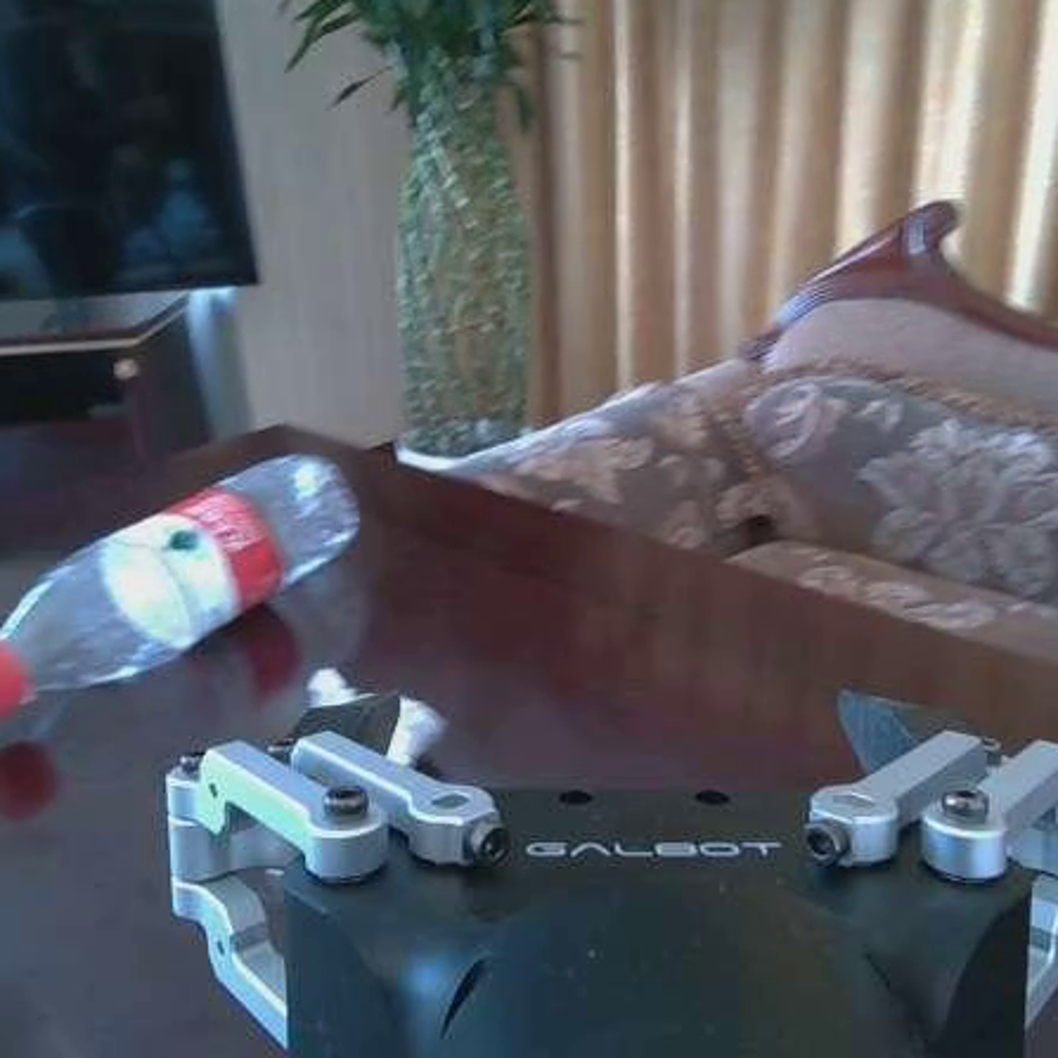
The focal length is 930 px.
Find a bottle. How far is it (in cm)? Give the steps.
Pixel: (164, 588)
Edges: (117, 530), (179, 655)
Apparent size = √((179 − 117)² + (655 − 530)²) = 140 px
Real size ≈ 6.5 cm
Distance = focal length × real size / apparent size = 930 × 6.5 / 140 = 43.2 cm
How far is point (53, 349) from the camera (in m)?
2.123
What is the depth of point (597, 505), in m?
1.290
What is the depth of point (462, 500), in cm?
61.8
